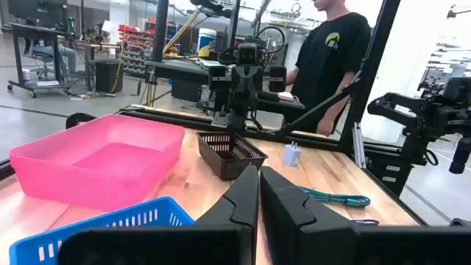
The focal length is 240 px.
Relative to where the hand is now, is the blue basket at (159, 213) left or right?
Left
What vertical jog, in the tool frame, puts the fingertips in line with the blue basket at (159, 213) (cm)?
Down: 15.8 centimetres
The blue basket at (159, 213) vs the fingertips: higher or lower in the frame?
Lower
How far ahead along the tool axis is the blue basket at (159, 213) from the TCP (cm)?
~17.4 centimetres
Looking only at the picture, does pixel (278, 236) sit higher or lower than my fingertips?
Lower
